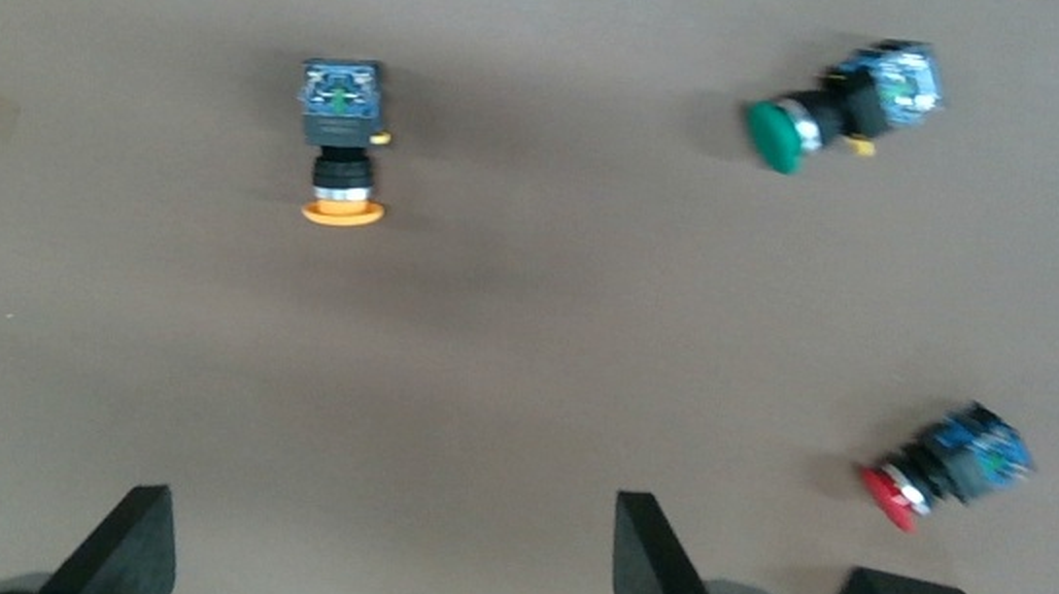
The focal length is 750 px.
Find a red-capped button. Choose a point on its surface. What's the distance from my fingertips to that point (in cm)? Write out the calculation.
Where the fingertips would meet: at (400, 507), depth ≈ 16.4 cm
Red-capped button: at (941, 466), depth ≈ 41.4 cm
Forward = object depth − fingertip depth = 41.4 − 16.4 = 25.0 cm
Right of the fingertips ≈ 28.4 cm
Down from the fingertips ≈ 7.0 cm
Straight-line distance = √(forward² + right² + down²) = √(25.0² + 28.4² + 7.0²) = 38.5 cm
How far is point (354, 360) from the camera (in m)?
0.425
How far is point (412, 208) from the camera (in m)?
0.394
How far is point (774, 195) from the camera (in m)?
0.386
